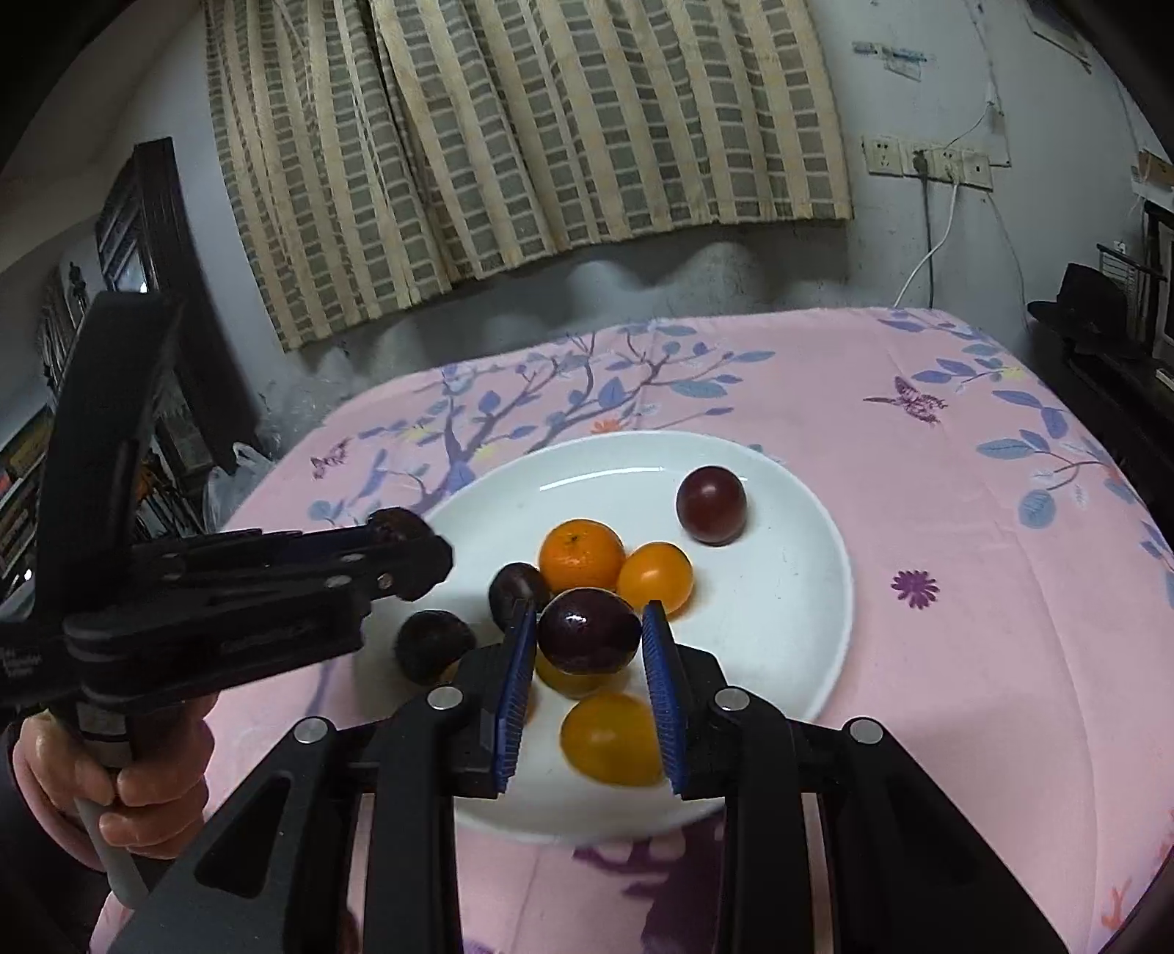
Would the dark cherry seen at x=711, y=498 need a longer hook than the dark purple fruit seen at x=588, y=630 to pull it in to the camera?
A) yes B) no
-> A
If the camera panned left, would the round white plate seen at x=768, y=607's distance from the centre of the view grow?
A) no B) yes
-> B
